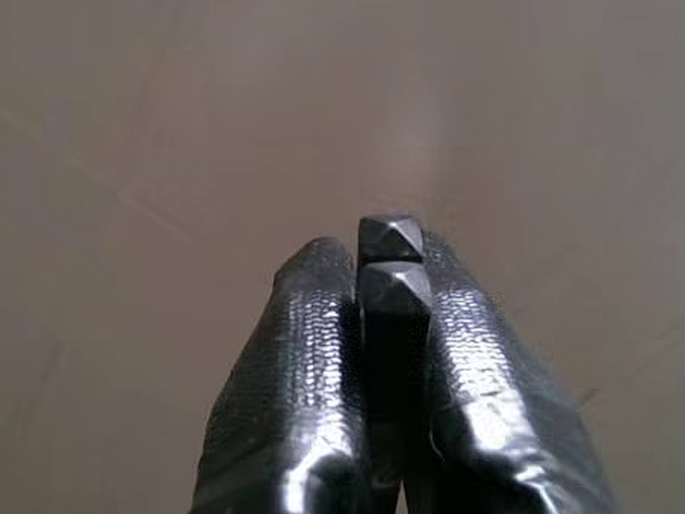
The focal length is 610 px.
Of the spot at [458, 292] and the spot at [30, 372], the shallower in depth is the spot at [458, 292].
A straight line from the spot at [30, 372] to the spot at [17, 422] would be four centimetres long.
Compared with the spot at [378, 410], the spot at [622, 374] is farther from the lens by fourteen centimetres.
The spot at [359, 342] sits seven centimetres from the camera.
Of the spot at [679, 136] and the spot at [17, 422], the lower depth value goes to the spot at [679, 136].
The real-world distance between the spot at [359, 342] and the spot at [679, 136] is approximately fourteen centimetres.
